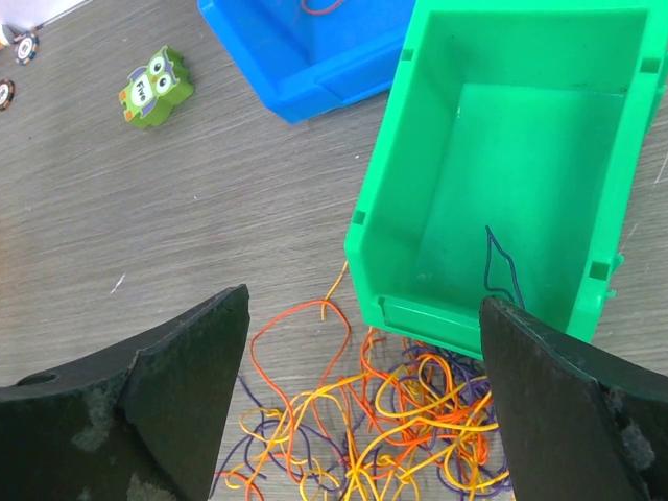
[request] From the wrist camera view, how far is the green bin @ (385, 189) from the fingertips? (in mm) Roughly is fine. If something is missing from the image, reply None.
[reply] 101mm
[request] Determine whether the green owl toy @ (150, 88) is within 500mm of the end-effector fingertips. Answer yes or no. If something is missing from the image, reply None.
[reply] yes
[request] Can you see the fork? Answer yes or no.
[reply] no
